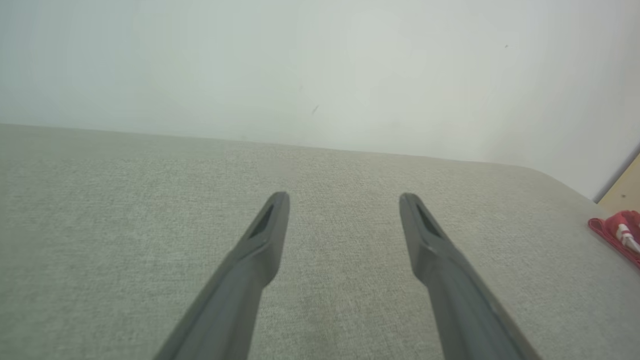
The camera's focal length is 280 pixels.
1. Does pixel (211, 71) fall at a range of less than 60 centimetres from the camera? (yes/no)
yes
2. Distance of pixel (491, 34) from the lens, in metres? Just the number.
0.535
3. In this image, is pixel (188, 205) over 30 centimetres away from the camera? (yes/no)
no
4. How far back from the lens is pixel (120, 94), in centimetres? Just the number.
42.7
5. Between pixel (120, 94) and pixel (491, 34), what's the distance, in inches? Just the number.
26.5
